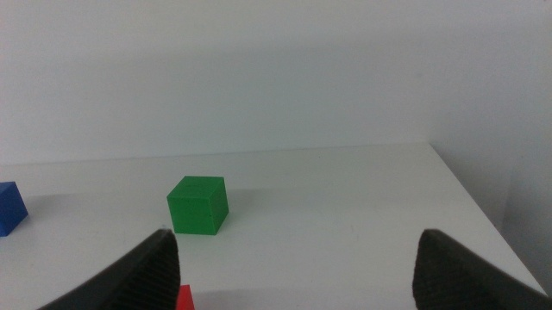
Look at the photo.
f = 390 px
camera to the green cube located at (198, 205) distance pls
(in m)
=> Estimated at 0.444 meters.
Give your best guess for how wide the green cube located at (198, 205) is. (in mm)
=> 72 millimeters wide.
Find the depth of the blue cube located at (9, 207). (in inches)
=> I'd say 19.4 inches.
